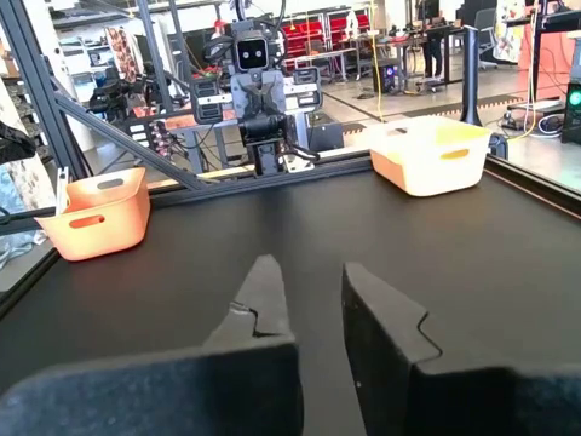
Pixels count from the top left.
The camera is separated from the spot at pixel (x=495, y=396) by 4.7 cm.
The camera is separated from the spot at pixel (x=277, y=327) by 7.1 cm.
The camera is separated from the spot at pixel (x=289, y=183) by 75.0 cm.
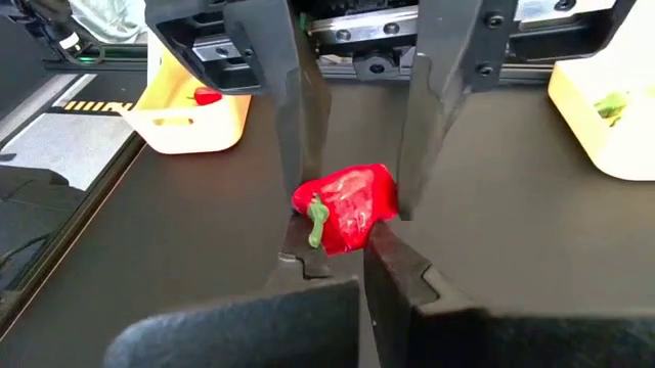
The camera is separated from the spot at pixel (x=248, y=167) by 40.6 cm.
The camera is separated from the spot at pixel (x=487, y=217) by 33.5 cm.
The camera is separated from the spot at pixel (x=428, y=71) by 10.6 cm.
